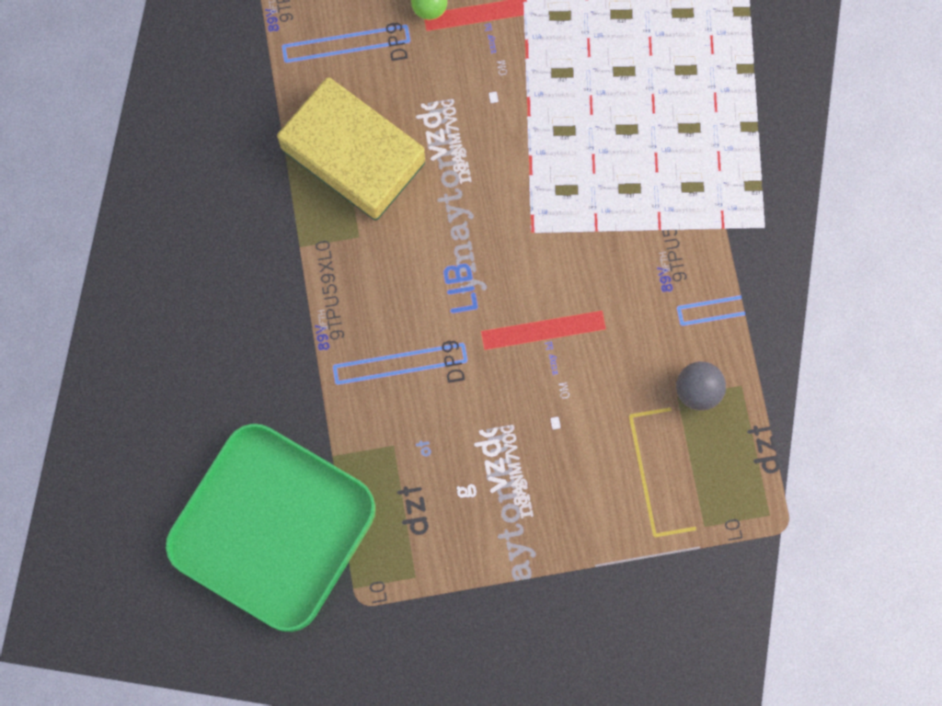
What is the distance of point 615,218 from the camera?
1474mm

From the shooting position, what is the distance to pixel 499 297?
4.781 ft

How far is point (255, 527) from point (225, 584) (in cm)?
5.4

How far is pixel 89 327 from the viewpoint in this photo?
145.3 cm

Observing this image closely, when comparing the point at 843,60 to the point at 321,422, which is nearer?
the point at 321,422

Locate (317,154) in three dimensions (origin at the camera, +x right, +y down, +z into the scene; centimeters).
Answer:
(-13.6, -17.6, 145.1)

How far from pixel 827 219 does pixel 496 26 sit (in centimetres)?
86.4

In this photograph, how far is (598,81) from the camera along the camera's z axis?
4.939ft

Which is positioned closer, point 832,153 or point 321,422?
point 321,422

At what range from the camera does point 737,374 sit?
1439 millimetres

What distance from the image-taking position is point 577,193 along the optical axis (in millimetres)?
1480

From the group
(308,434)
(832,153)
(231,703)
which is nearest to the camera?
(308,434)

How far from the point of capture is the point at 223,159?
4.889ft

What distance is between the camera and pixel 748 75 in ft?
4.940

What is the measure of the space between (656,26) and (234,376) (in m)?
0.507

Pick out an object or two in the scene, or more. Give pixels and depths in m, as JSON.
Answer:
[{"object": "ball", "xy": [701, 385], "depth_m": 1.394}, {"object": "tray", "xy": [271, 528], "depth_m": 1.407}]

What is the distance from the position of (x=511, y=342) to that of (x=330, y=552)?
243 mm

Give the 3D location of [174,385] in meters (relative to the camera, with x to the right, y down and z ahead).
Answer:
(-0.262, 0.029, 1.440)
